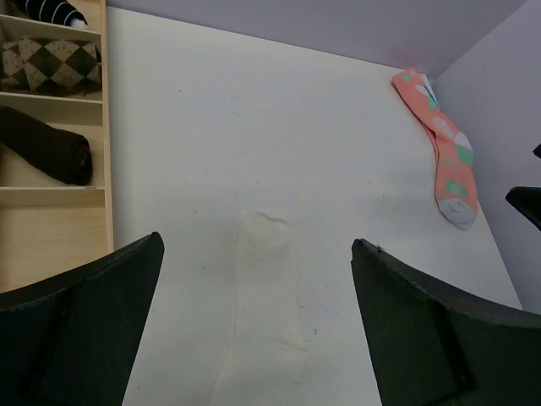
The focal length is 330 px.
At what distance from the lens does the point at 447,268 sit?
586 mm

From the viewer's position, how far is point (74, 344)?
0.277 ft

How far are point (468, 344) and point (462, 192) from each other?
68.6 cm

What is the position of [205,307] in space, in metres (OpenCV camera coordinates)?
(-0.076, 0.123, 0.397)

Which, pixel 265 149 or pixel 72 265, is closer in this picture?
pixel 72 265

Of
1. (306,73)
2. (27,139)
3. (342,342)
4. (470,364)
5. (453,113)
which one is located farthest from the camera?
(453,113)

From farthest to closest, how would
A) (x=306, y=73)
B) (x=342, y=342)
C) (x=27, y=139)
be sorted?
(x=306, y=73) > (x=342, y=342) > (x=27, y=139)

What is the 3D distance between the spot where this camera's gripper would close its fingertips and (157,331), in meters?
0.276

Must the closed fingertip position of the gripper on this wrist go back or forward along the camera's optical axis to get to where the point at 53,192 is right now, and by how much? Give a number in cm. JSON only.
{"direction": "forward", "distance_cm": 18.8}

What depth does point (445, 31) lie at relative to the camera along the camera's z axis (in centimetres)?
68.3

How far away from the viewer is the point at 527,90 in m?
0.647

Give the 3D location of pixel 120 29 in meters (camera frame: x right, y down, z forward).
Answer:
(-0.225, -0.266, 0.496)

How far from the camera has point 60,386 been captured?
0.080 meters

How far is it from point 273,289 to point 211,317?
89 millimetres

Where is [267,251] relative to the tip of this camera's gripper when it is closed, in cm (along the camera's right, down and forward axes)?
(0.4, 4.6, 30.7)

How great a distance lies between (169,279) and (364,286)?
31.0 cm

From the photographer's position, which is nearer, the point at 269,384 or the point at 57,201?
the point at 57,201

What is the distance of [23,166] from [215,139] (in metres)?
0.238

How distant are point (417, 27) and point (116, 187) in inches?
25.21

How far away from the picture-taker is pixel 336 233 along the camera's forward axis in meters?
0.516

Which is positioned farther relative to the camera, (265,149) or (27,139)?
(265,149)

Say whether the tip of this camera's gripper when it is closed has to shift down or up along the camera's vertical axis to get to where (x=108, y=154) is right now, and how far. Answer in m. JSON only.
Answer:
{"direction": "up", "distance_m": 0.074}

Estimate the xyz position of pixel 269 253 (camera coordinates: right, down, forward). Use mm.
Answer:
(0, 66, 457)

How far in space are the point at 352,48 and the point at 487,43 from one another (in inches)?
12.11

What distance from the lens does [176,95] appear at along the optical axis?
49.2 centimetres

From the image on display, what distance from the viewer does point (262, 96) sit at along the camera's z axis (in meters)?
0.560

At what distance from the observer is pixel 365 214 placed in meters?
0.555
